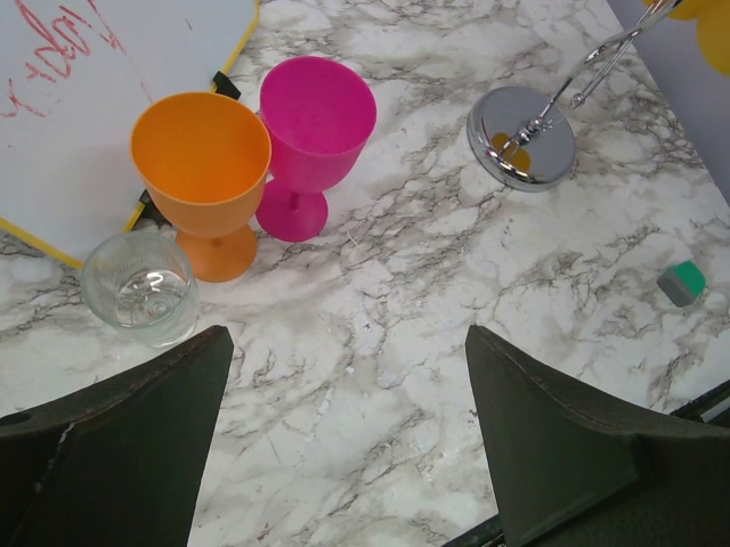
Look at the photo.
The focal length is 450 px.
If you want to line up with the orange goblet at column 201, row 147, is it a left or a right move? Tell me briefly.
Left.
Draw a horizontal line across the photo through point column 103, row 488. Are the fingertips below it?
No.
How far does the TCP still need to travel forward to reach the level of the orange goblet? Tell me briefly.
The orange goblet is 20.1 centimeters ahead.
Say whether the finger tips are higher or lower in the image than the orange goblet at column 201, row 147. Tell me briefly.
The finger tips are lower in the image.
